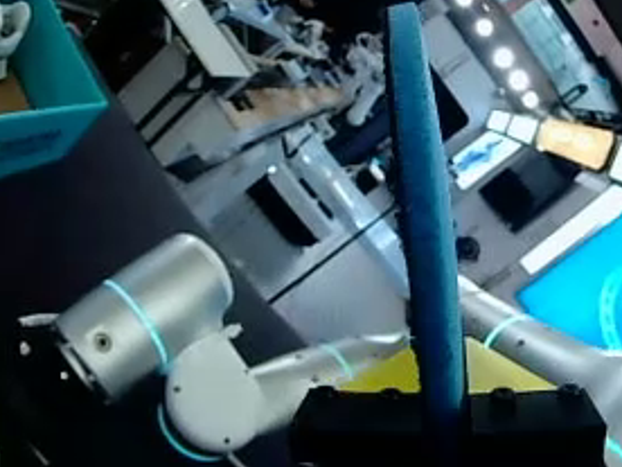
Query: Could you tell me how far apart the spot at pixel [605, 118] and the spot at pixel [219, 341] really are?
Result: 6254 millimeters.
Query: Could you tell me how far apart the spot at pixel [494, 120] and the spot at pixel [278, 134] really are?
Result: 3463 millimeters.
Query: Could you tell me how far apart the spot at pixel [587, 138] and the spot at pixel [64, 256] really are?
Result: 5460 millimeters.
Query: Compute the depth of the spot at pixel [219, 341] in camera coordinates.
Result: 470 millimeters.
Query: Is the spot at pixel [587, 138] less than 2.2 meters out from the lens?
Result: No.
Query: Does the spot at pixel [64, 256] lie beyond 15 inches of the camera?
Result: Yes.
